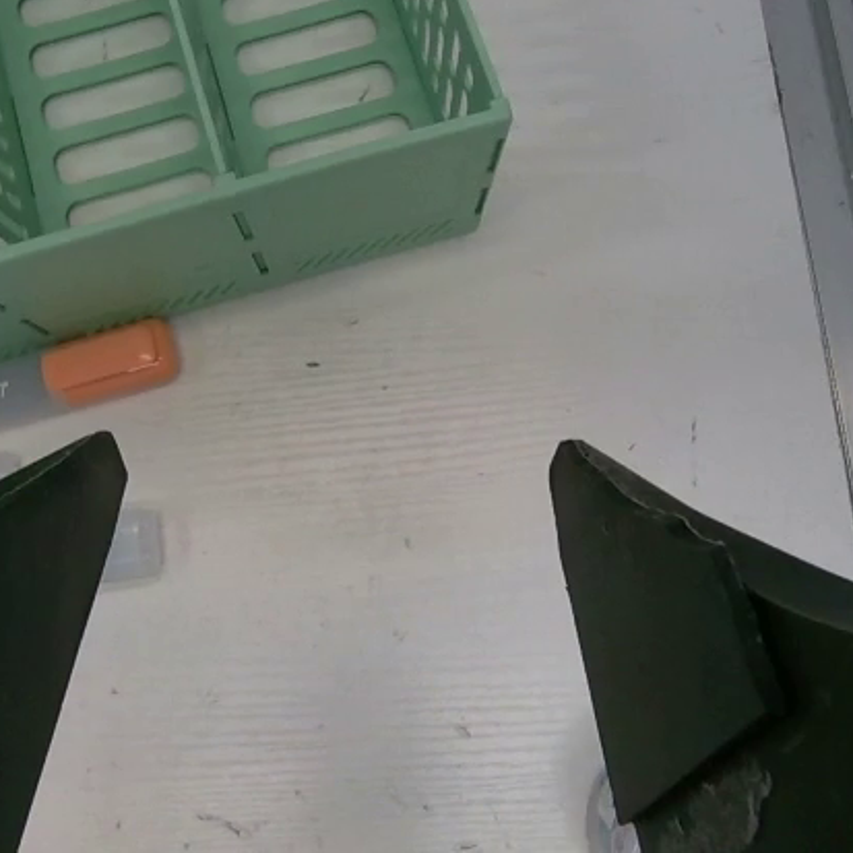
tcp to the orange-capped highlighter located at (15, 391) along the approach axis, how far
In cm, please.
9.4

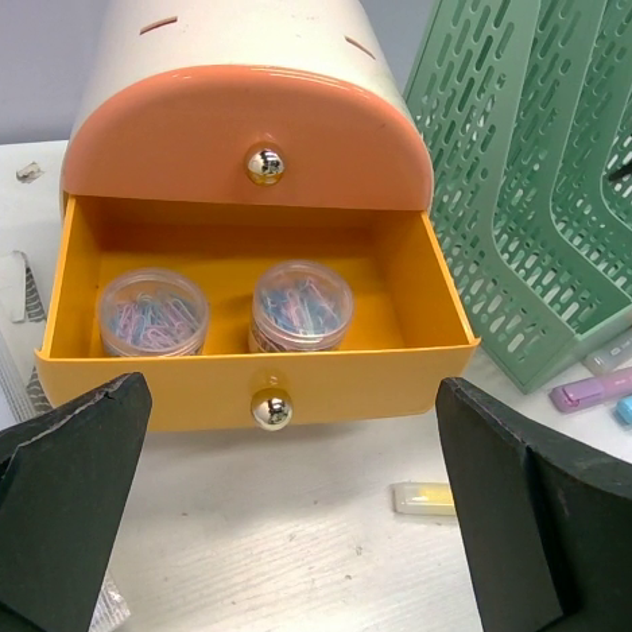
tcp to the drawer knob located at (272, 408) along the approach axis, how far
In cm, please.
6.1

